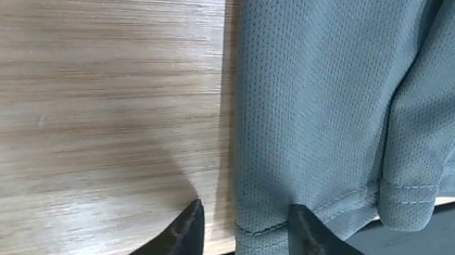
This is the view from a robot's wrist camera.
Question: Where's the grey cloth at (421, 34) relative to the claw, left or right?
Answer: right

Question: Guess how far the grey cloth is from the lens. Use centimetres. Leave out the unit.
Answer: 14.1

